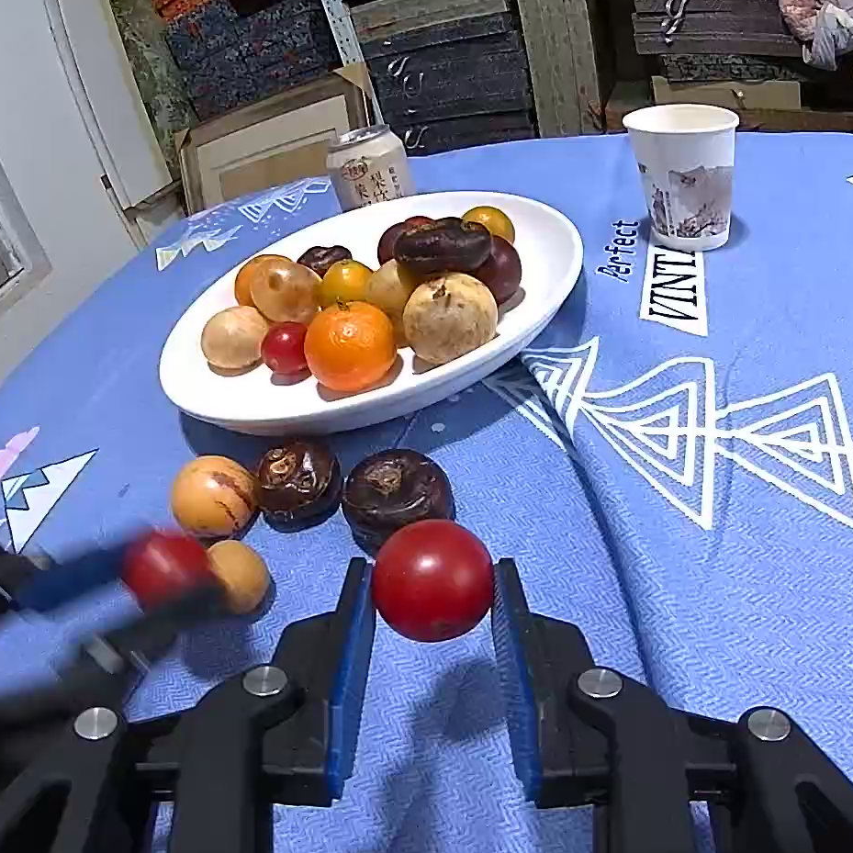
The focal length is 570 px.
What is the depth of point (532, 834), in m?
0.125
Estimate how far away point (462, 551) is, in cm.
11.6
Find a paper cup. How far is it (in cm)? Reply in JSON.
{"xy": [683, 143], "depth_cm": 27.0}
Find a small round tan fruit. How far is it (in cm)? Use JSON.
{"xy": [448, 313], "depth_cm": 25.3}
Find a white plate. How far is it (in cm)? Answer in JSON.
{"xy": [326, 413], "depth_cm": 22.7}
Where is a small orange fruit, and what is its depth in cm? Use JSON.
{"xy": [351, 339], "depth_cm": 26.3}
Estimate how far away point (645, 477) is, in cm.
20.4
